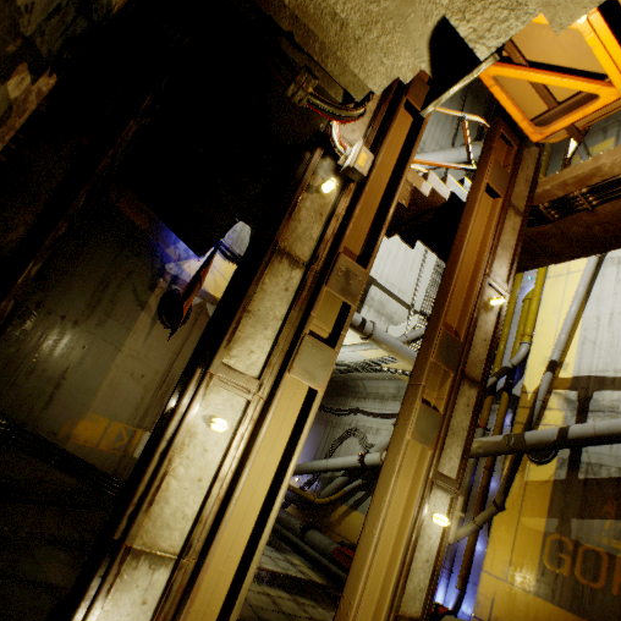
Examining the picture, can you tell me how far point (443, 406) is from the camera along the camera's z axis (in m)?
4.87

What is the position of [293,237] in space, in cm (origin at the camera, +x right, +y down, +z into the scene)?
(-18, -76, 424)

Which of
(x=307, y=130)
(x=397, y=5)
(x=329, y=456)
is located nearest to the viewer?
(x=397, y=5)

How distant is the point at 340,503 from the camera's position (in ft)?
49.4

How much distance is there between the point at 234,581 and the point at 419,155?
12.1m

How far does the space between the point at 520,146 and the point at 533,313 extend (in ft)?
23.1

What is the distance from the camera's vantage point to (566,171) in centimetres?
650

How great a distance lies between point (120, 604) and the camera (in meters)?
2.90

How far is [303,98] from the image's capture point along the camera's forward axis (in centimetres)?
307

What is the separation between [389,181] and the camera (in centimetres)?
522

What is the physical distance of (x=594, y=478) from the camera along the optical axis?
8.76 meters

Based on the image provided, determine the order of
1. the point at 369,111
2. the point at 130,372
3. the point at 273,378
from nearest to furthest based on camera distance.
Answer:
the point at 273,378, the point at 369,111, the point at 130,372

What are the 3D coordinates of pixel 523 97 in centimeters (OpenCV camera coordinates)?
(310, -307, 595)

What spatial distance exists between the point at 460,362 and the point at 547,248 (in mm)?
4240

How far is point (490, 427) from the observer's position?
39.7 ft

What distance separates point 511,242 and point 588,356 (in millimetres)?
6412

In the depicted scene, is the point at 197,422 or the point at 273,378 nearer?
the point at 197,422

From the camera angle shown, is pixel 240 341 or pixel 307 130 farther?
pixel 307 130

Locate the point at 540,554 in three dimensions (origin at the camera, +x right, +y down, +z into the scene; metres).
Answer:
(5.41, 5.74, 8.75)

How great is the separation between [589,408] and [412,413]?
780 cm

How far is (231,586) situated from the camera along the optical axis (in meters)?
3.42

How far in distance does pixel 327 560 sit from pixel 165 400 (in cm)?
783

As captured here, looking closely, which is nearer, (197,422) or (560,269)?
(197,422)
